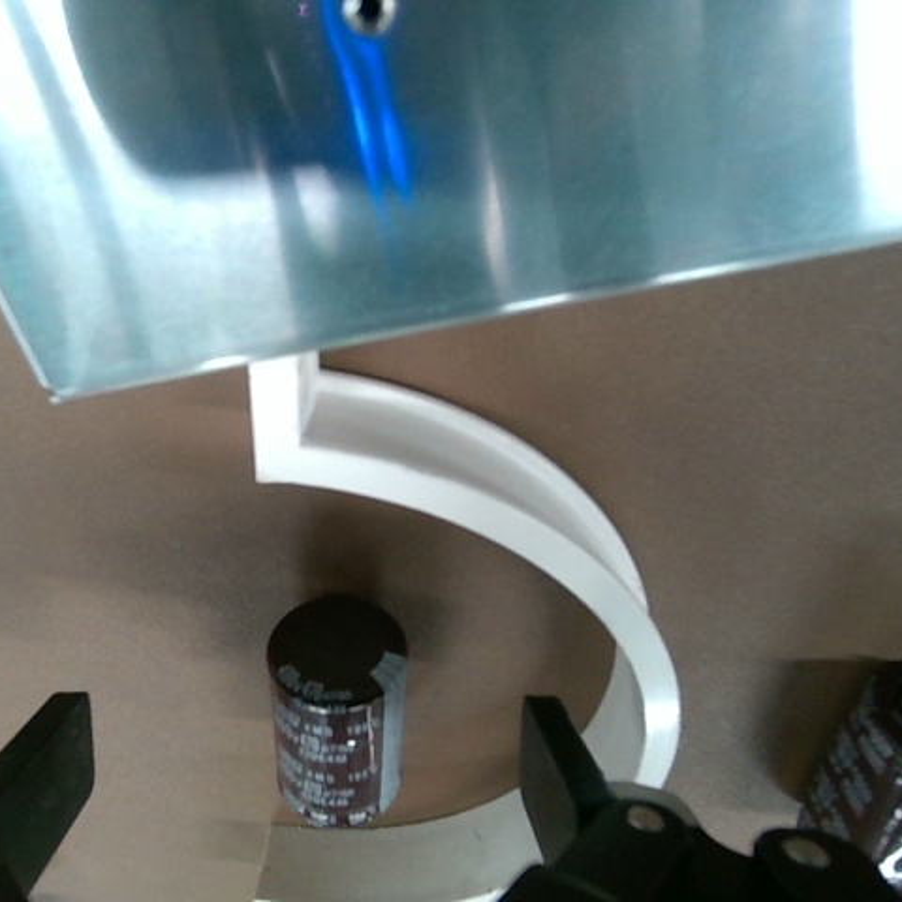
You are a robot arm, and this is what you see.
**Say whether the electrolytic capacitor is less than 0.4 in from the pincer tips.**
Nope

